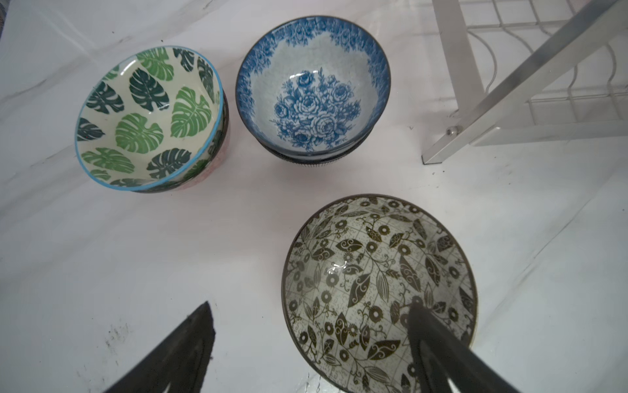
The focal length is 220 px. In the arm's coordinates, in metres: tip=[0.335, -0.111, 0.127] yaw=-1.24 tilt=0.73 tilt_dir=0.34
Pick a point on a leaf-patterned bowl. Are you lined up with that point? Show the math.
Leaf-patterned bowl: at (151, 115)
Where the gripper would land, going straight down: (312, 289)
Error right in the picture: about -0.153 m
Error up in the picture: about 0.146 m
Picture right, in the arm's axes = (cos(yaw), sin(yaw)) = (cos(-1.24), sin(-1.24)) = (0.325, -0.946)
Picture up, in the arm's axes = (-sin(yaw), cos(yaw)) = (0.946, 0.325)
Move = error right * picture right + error up * picture up = -0.153 * (0.325, -0.946) + 0.146 * (0.946, 0.325) = (0.088, 0.192) m
Goal = tip + move = (0.335, -0.111) + (0.088, 0.192) = (0.423, 0.081) m
Distance to move = sqrt(0.088^2 + 0.192^2) = 0.211 m
Lined up (within 0.02 m)? 0.211 >= 0.02, so no
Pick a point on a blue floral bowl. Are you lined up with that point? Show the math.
Blue floral bowl: at (312, 86)
Where the gripper would land, going straight down: (312, 289)
Error right in the picture: about 0.002 m
Error up in the picture: about 0.171 m
Picture right, in the arm's axes = (cos(yaw), sin(yaw)) = (cos(-1.24), sin(-1.24)) = (0.325, -0.946)
Picture up, in the arm's axes = (-sin(yaw), cos(yaw)) = (0.946, 0.325)
Move = error right * picture right + error up * picture up = 0.002 * (0.325, -0.946) + 0.171 * (0.946, 0.325) = (0.162, 0.054) m
Goal = tip + move = (0.335, -0.111) + (0.162, 0.054) = (0.497, -0.057) m
Distance to move = sqrt(0.162^2 + 0.054^2) = 0.171 m
Lined up (within 0.02 m)? 0.171 >= 0.02, so no
